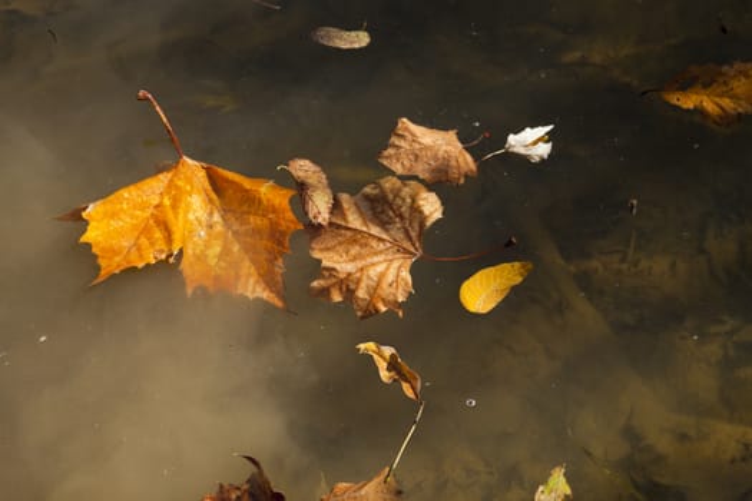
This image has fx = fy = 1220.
i wonder if the yellow oval leaf located at column 492, row 285 is wider than 4 cm
Return a boolean. Answer: false
The leaf stem located at column 474, row 254 — how long is it? (Unit: centimeters) Roughly is fine. Answer: ~7 cm
The leaf stem located at column 474, row 254 is how far from the camera? (Unit: centimeters) Roughly is fine. Answer: ~84 cm
The small white leaf located at column 530, row 143 less wide than 1 cm? Return a boolean. Answer: false
Length of the yellow oval leaf located at column 492, row 285? (Unit: centimeters) Roughly is fine. Answer: ~5 cm
